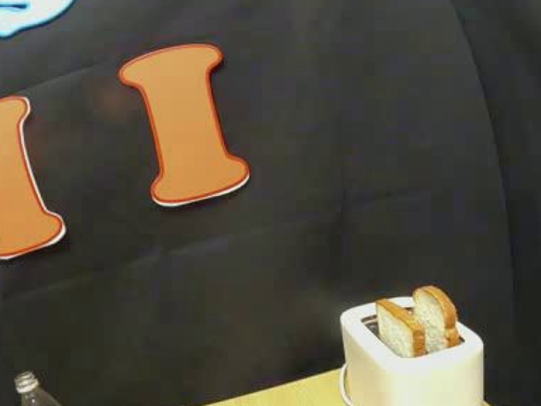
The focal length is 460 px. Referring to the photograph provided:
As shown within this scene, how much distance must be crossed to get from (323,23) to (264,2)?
4.38 inches

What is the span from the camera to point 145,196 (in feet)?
2.364

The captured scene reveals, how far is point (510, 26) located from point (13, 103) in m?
0.874

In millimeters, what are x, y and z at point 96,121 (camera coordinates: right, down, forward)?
(-281, -166, 703)

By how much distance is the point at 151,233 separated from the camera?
0.724m

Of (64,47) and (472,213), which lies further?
(472,213)

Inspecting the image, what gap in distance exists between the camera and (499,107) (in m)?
0.771

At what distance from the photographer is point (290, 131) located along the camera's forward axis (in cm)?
75.2

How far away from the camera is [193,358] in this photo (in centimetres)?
73.9

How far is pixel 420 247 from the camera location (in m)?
0.789

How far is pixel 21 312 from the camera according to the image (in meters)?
0.688

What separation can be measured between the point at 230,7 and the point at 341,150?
13.86 inches

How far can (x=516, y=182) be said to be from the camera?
0.762 m

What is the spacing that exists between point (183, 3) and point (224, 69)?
16.9cm

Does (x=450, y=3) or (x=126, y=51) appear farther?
(x=450, y=3)

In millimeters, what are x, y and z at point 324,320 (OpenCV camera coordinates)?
(97, 235, 770)

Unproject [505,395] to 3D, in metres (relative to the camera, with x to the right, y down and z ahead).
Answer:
(0.526, 0.446, 0.809)

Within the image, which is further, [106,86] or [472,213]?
[472,213]

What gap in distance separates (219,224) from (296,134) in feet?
0.701

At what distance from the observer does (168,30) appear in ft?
2.356

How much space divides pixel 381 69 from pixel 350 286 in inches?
17.74
